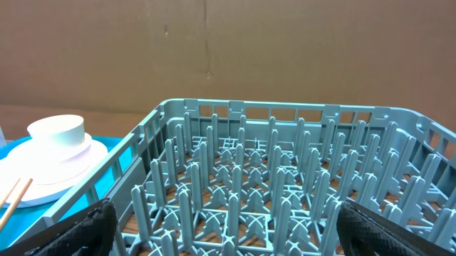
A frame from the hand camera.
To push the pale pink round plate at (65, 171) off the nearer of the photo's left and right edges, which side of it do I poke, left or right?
right
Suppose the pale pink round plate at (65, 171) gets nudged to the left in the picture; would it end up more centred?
no
